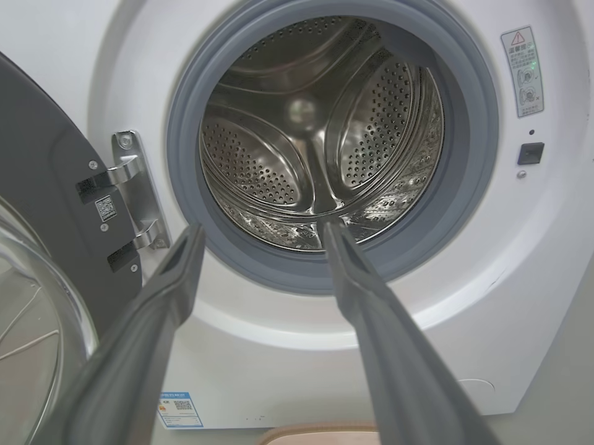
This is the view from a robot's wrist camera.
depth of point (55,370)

0.236 m

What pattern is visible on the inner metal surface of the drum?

Clusters of small round holes.

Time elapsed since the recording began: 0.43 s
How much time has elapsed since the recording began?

0.43 s

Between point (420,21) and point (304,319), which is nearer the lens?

Point (420,21)

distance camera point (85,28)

0.237 m

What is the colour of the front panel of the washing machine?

The front panel of the washing machine is white.

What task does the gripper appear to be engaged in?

The gripper appears to be reaching towards the open washing machine.

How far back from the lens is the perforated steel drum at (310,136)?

0.699 m

